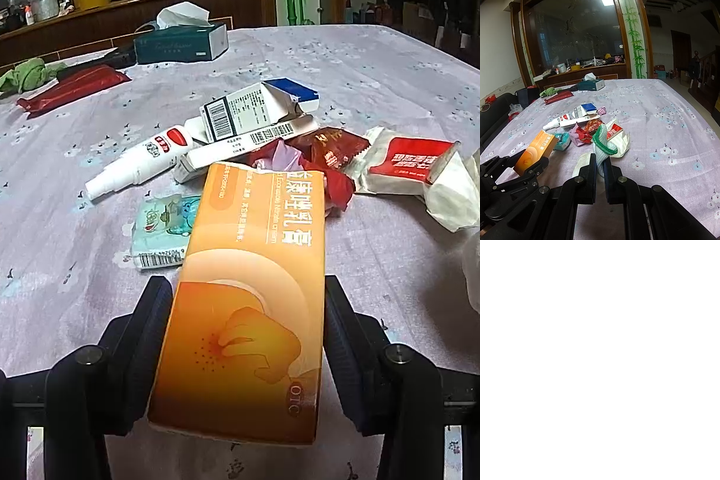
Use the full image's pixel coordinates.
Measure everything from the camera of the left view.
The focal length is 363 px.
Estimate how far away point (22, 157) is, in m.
0.346
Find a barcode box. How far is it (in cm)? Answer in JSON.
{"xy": [246, 109], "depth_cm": 27.6}
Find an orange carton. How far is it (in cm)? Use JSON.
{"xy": [264, 223], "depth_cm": 12.1}
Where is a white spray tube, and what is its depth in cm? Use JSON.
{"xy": [141, 164], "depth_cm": 27.2}
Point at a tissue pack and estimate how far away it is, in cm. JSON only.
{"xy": [411, 166], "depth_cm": 22.0}
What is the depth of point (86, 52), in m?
1.034
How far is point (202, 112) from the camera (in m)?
0.309
